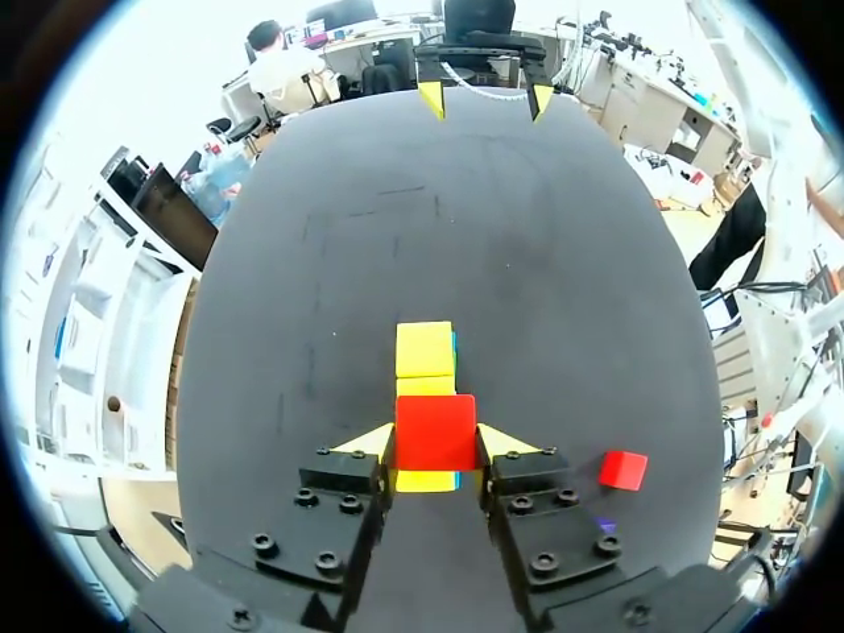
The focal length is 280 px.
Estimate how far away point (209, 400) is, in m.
0.231
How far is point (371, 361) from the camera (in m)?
0.240
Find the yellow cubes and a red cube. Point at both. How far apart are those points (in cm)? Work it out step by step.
Yellow cubes: at (422, 351), depth ≈ 14.8 cm
Red cube: at (435, 430), depth ≈ 10.1 cm
Difference in the image plane ≈ 2.7 cm
Depth difference = 14.8 − 10.1 = 4.7 cm
Total distance = √(difference in the image plane² + depth difference²) = √(2.7² + 4.7²) = 5.4 cm
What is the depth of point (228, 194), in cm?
135.7
